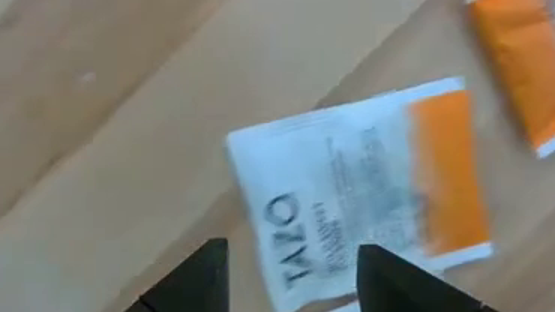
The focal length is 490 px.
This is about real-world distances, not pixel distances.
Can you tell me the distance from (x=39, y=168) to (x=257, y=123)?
7.7 cm

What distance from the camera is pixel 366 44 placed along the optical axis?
0.576 ft

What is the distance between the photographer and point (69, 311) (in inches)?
6.89

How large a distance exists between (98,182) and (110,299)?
4.5cm

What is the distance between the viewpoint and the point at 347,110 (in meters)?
0.173

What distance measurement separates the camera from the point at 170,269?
17.5 cm

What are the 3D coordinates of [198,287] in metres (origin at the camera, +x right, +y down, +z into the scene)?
(-0.013, 0.022, 0.079)

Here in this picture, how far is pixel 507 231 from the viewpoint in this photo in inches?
7.68

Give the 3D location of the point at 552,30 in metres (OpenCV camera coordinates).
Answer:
(0.101, -0.046, 0.183)

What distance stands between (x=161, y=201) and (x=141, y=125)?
0.028m

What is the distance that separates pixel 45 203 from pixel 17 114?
0.032 m

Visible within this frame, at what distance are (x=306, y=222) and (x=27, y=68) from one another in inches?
4.33

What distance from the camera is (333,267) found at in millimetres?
183

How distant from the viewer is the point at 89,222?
0.171 meters

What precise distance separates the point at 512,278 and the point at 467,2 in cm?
11.1

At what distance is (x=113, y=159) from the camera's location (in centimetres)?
16.9

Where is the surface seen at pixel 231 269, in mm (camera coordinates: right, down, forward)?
(-17, 42, 179)

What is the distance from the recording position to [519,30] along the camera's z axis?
7.15 inches
